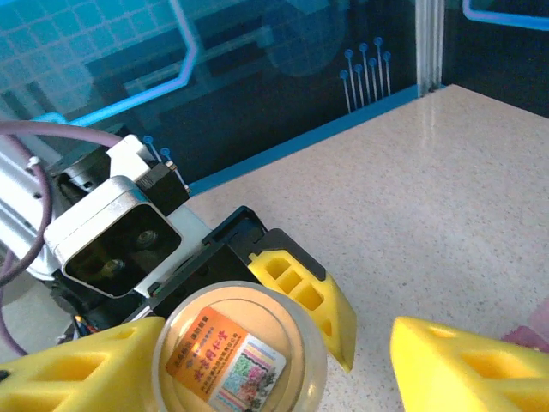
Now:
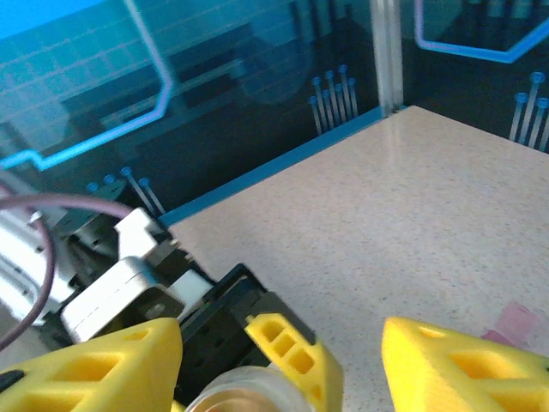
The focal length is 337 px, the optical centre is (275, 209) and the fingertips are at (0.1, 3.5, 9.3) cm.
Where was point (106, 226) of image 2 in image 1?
[99, 165]
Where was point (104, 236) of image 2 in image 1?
[96, 178]
